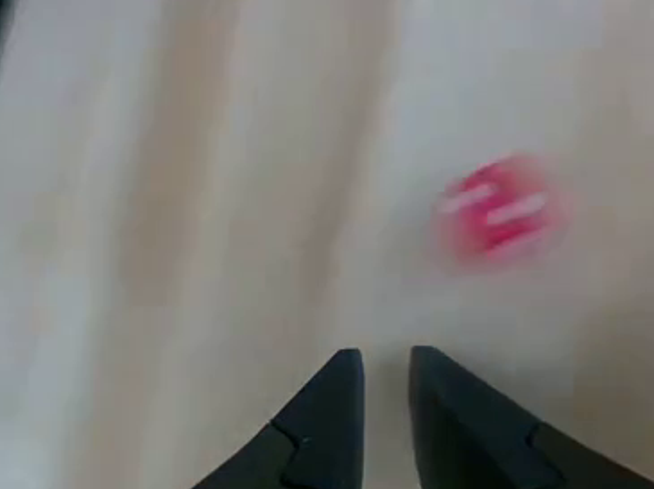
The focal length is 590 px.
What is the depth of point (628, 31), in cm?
10.7
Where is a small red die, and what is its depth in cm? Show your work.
Pixel: (500, 206)
Edge pixels: (450, 237), (549, 188)
Span in the image = √((549 - 450)² + (237 - 188)²) = 110 px
True span ≈ 2.0 cm
Distance = focal length × true span / span in the image = 590 × 2.0 / 110 = 10.7 cm
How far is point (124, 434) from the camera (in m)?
0.143
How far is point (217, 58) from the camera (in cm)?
14.9
